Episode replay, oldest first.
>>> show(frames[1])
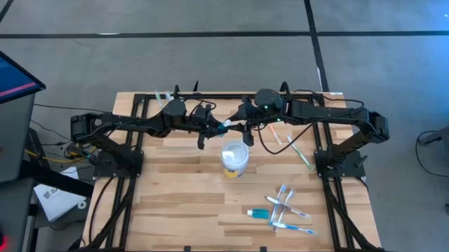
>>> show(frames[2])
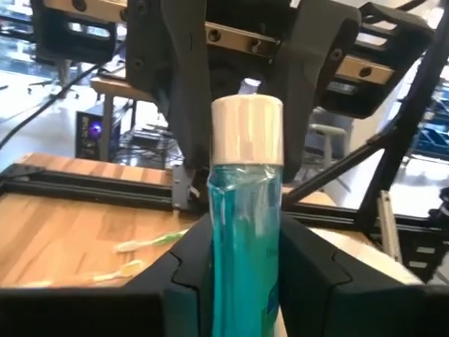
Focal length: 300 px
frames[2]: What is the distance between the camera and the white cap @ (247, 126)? about 3.3in
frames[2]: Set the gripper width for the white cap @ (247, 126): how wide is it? about 0.8in
